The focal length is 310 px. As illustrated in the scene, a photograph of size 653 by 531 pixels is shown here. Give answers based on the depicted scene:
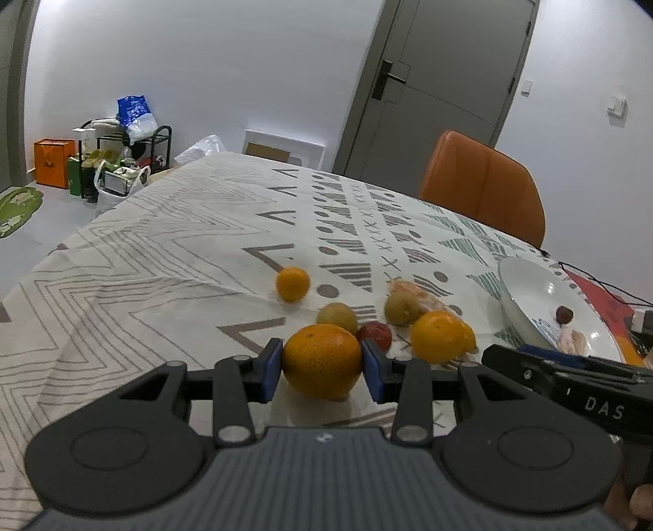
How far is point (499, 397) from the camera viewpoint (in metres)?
0.076

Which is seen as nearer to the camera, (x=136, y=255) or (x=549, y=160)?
(x=136, y=255)

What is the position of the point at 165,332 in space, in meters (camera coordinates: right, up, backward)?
(-0.097, -0.036, -0.165)

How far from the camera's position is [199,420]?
12.7cm

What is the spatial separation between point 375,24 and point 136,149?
153.6 centimetres

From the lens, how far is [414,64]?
4.305 ft

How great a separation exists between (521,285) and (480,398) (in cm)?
32.5

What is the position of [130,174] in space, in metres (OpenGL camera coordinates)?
(-0.997, 0.507, -1.281)

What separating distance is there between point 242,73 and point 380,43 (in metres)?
0.761

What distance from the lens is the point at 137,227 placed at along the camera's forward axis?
23.9cm

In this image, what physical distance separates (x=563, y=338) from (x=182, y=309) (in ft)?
1.209

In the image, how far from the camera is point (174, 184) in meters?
0.330

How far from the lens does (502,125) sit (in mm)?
1443

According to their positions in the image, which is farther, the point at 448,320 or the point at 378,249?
the point at 378,249

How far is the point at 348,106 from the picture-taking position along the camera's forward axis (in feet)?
4.833

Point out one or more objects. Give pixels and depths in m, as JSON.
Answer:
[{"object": "white plate", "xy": [527, 278], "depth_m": 0.328}]

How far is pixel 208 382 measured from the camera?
9.1cm

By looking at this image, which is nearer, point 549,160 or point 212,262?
point 212,262
